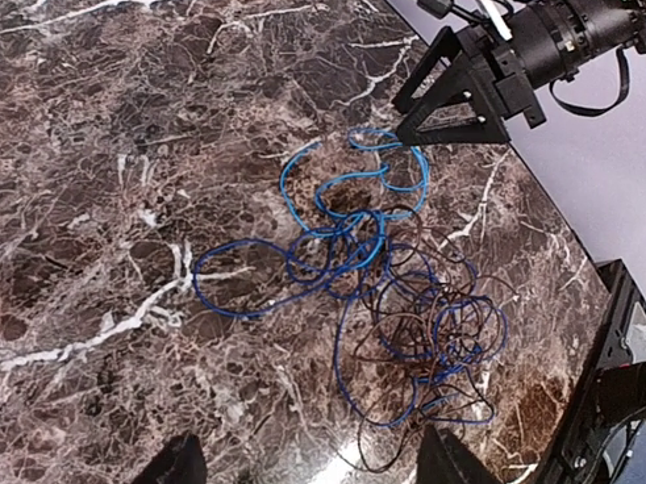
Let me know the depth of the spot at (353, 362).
about 31.4 cm

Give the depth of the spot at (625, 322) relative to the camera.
about 50.0 cm

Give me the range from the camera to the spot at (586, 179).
about 52.6 cm

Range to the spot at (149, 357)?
about 25.4 cm

